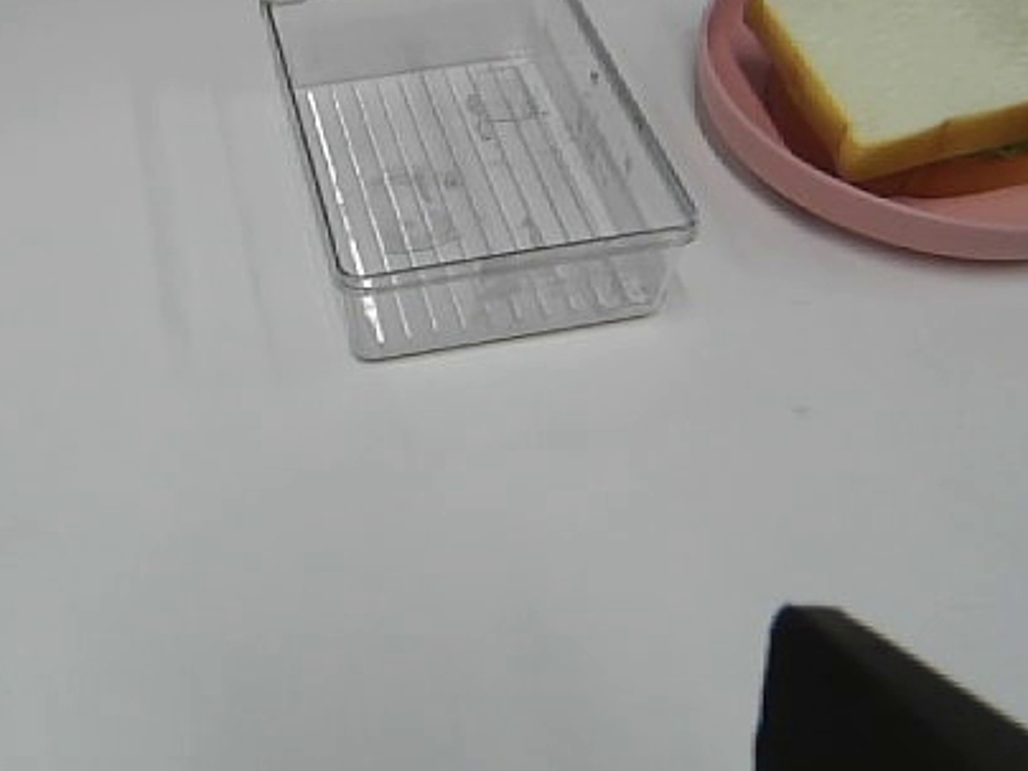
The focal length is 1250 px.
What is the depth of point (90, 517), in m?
0.43
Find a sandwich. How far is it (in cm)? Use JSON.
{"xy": [942, 64], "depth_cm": 50.4}
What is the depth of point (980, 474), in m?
0.43
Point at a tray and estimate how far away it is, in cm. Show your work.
Location: (474, 151)
Edge pixels: (311, 185), (639, 109)
Size in pixels = √((639 − 311)² + (185 − 109)²) = 337 px
Physical size ≈ 14.0 cm
Depth = focal length × physical size / size in pixels = 1250 × 14.0 / 337 = 51.9 cm
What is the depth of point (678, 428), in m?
0.45
